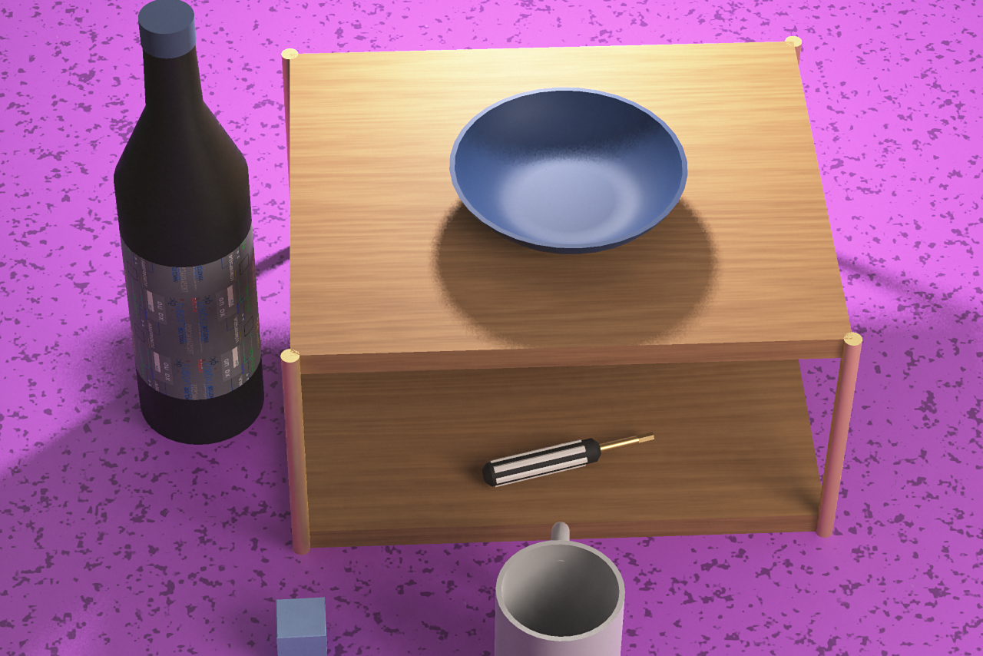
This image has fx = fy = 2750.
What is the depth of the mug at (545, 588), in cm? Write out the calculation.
Physical size ~ 6.9 cm
Edges: (496, 588), (623, 588)
Apparent size = 623 - 496 = 127 px
Distance = focal length * physical size / apparent size = 2750 * 6.9 / 127 = 149.4 cm
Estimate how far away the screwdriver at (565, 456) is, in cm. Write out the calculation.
Physical size ~ 10.7 cm
Edges: (483, 476), (654, 435)
Apparent size = sqrt((654 - 483)**2 + (476 - 435)**2) = 176 px
Distance = focal length * physical size / apparent size = 2750 * 10.7 / 176 = 167.2 cm
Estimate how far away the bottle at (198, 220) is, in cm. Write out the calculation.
Physical size ~ 7.4 cm
Edges: (119, 226), (251, 217)
Apparent size = sqrt((251 - 119)**2 + (226 - 217)**2) = 132 px
Distance = focal length * physical size / apparent size = 2750 * 7.4 / 132 = 154.2 cm
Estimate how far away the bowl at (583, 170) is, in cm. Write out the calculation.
Physical size ~ 13.4 cm
Edges: (449, 170), (686, 170)
Apparent size = 686 - 449 = 237 px
Distance = focal length * physical size / apparent size = 2750 * 13.4 / 237 = 155.5 cm
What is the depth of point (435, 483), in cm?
161.8
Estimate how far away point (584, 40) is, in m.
1.926
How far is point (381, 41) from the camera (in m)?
1.923
